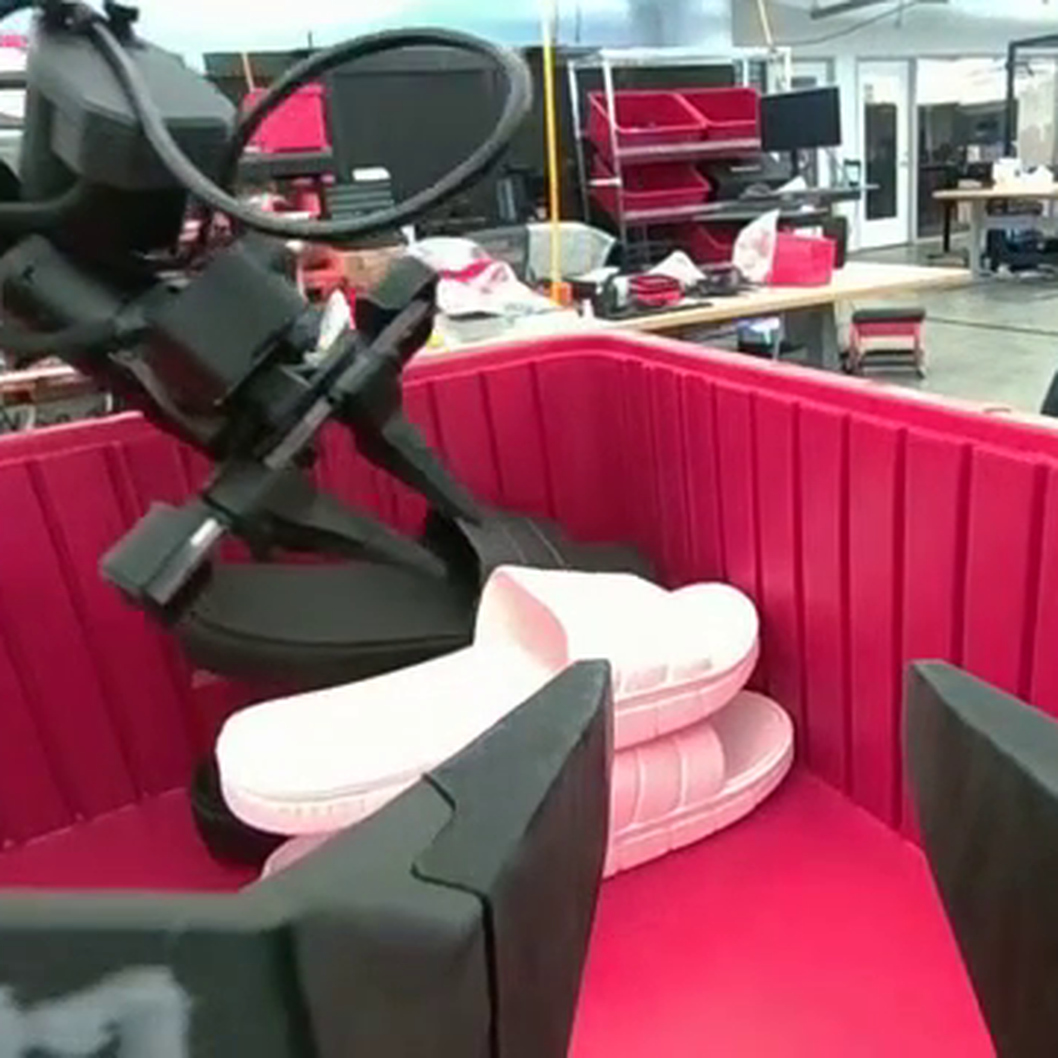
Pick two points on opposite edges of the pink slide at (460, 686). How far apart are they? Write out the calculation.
Actual size ≈ 23.6 cm
Opposite edges: (219, 756), (750, 604)
Size in pixels = sqrt((750 - 219)^2 + (756 - 604)^2) = 552 px
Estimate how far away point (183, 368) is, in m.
0.352
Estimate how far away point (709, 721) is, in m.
0.451
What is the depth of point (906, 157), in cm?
573.7
